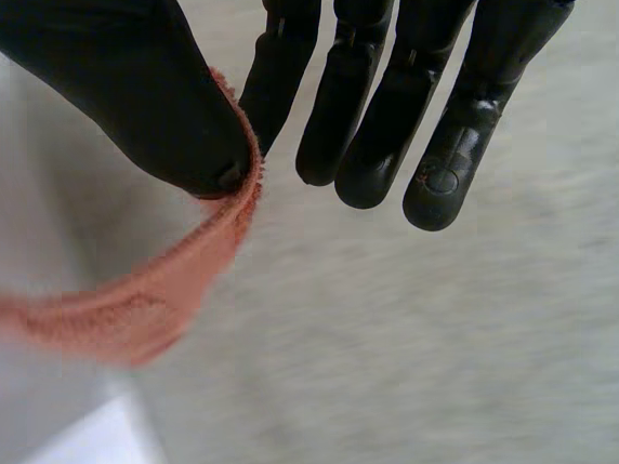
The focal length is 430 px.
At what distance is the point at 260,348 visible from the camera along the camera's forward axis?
54.1cm

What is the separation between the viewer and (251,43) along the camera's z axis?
1.965 ft

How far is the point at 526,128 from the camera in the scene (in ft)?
1.728

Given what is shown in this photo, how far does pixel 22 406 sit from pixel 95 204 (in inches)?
11.69

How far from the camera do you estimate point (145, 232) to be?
0.585 meters

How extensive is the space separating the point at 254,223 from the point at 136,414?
28.3 centimetres

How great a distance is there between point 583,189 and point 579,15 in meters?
0.227

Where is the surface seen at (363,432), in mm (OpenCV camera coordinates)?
(63, 236, 511)

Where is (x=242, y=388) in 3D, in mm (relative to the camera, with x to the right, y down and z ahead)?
(-83, 196, 538)

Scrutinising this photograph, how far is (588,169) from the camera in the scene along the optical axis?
0.509 metres

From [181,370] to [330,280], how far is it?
22.6 cm

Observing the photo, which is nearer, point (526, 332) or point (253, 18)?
point (526, 332)

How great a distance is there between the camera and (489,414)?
0.493 m

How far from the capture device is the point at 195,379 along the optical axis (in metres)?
0.548

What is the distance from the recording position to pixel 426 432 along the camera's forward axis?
500 mm

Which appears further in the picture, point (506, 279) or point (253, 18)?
point (253, 18)

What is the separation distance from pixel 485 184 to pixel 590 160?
123mm

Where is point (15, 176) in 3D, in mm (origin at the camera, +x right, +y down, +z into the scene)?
(-380, -71, 536)

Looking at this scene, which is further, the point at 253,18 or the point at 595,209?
the point at 253,18

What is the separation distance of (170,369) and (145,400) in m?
0.052

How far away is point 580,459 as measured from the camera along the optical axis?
474 mm
